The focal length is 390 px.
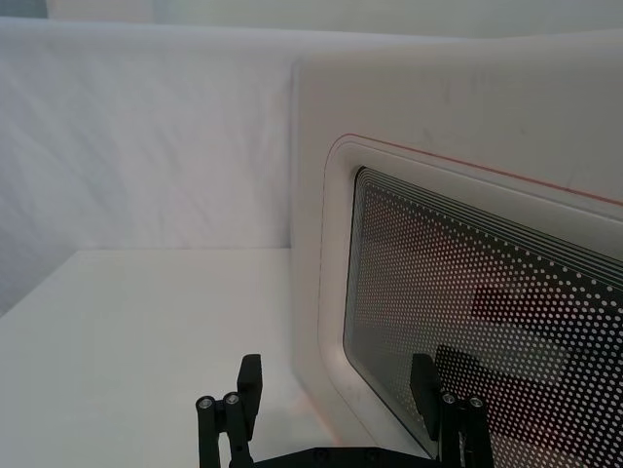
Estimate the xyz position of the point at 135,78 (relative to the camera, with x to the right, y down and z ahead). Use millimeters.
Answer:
(-217, -188, 463)

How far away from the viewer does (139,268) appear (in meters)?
0.49

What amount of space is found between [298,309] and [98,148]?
0.37 m

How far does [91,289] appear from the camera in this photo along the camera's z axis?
17.59 inches

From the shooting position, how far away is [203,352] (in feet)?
1.19

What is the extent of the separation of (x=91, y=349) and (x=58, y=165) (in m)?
0.27

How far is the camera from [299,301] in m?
0.28

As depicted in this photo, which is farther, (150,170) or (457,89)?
(150,170)

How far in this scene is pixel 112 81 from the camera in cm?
46.2

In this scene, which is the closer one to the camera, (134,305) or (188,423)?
(188,423)

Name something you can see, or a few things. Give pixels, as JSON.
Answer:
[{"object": "microwave door", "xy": [467, 293]}]

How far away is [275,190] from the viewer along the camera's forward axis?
0.54 m

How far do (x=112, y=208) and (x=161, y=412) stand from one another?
324mm

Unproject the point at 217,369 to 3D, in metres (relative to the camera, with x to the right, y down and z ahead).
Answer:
(-0.087, 0.120, 0.344)

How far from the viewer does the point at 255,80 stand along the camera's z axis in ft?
1.57

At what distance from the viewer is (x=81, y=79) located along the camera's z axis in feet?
1.50

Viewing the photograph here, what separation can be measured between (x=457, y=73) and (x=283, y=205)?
424 mm

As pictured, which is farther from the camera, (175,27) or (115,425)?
(175,27)
